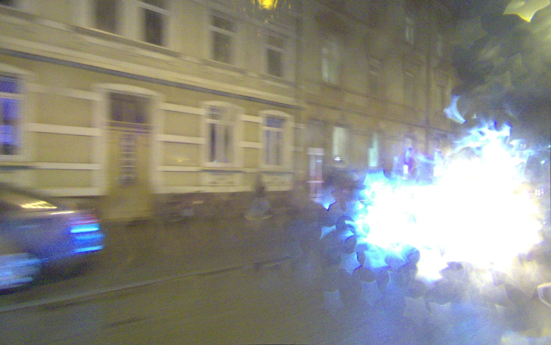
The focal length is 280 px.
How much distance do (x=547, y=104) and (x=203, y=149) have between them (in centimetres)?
3402

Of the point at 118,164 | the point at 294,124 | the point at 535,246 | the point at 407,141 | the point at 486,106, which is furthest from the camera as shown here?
the point at 486,106

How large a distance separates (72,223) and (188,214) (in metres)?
5.11

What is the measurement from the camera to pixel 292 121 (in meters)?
12.0

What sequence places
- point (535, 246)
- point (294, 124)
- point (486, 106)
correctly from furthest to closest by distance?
point (486, 106)
point (294, 124)
point (535, 246)

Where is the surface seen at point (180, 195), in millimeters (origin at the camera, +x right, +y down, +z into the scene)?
(-3139, 653, 9125)

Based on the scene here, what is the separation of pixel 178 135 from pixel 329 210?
5.40 meters

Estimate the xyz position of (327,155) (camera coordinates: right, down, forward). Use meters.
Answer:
(2.37, -0.86, 13.35)

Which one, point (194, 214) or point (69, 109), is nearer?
point (69, 109)

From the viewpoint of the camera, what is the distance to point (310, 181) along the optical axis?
13004mm

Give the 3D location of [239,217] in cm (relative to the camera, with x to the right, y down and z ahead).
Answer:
(-137, 147, 1015)

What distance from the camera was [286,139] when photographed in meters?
11.9

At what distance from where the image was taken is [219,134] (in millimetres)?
10406

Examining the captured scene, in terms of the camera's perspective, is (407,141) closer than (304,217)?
No

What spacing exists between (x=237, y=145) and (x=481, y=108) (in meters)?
21.6

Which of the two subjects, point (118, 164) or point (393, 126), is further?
point (393, 126)

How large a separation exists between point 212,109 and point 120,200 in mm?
4188

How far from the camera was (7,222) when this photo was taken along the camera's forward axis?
3721 mm

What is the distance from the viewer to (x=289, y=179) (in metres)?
12.0

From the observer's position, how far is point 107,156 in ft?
27.4

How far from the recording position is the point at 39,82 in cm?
727

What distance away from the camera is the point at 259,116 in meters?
11.1

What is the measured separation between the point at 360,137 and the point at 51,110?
12.5 m
